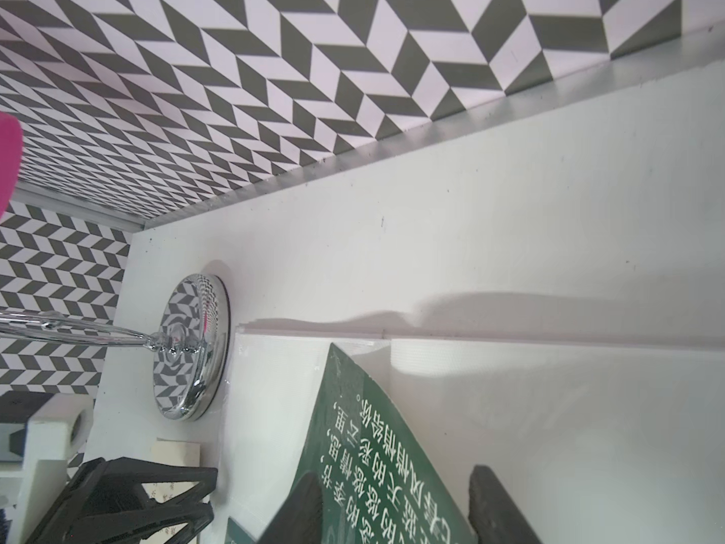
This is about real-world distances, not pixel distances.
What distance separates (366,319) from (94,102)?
311mm

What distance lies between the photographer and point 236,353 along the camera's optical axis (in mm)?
290

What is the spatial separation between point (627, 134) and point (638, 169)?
0.059 feet

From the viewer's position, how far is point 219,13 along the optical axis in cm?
19.3

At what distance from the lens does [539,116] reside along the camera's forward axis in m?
0.184

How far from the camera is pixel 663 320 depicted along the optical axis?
12.2cm

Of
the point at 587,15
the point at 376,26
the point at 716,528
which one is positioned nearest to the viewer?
the point at 716,528

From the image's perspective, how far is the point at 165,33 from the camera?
0.211 m

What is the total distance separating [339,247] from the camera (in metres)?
0.252

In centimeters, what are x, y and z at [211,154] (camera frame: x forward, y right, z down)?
(34.3, -15.1, -10.9)

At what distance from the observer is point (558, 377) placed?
0.135 m

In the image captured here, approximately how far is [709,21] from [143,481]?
413 mm

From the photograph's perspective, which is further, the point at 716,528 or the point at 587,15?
the point at 587,15

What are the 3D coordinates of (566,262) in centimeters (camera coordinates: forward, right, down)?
(15.0, 8.9, -0.3)

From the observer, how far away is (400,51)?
0.194 m

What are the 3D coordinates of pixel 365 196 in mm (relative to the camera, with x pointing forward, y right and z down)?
(252, 3, -51)

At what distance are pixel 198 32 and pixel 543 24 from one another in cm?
18.9

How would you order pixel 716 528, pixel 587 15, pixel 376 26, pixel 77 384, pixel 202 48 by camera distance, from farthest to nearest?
pixel 77 384, pixel 202 48, pixel 376 26, pixel 587 15, pixel 716 528

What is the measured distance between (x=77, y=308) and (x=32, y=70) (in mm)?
513

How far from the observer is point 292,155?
1.023 ft

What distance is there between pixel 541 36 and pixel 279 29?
0.137 metres

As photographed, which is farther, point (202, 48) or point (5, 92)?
point (5, 92)

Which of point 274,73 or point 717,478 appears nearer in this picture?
point 717,478
